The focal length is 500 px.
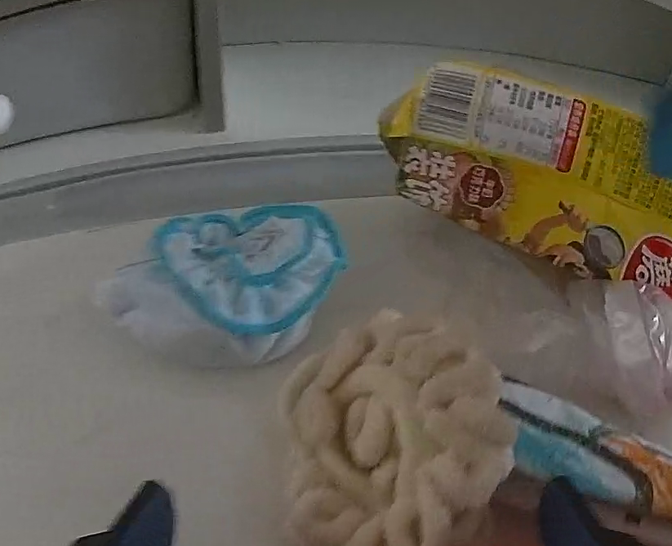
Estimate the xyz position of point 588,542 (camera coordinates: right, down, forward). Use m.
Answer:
(0.049, 0.050, 0.078)

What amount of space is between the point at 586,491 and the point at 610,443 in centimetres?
1.6

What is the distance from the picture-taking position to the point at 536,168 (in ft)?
0.540

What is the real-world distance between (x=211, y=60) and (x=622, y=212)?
7.95 inches

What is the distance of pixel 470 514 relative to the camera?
9.4 cm

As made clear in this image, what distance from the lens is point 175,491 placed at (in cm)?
13.2

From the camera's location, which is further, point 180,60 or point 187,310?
point 180,60

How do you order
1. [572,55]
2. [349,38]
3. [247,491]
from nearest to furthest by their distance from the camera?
[247,491] < [349,38] < [572,55]

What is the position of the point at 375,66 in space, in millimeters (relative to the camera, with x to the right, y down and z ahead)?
(28, -154, 351)

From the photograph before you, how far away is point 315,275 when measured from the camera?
0.514ft

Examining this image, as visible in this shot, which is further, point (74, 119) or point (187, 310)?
point (74, 119)

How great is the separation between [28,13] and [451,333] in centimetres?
25.0

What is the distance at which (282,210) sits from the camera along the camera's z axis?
171mm

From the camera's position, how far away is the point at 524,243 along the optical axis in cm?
18.0

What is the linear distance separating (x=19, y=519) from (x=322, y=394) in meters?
0.105

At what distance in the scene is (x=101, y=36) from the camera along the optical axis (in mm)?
222

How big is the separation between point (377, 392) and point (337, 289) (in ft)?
0.265

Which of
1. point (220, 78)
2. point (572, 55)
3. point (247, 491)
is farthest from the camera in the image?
point (572, 55)

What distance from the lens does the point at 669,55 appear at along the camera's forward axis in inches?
16.84

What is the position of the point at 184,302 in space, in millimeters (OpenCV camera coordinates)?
(-46, 8, 147)

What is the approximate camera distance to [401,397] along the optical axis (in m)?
0.110

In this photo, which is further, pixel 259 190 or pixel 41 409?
pixel 259 190

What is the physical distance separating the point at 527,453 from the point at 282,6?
14.15 inches
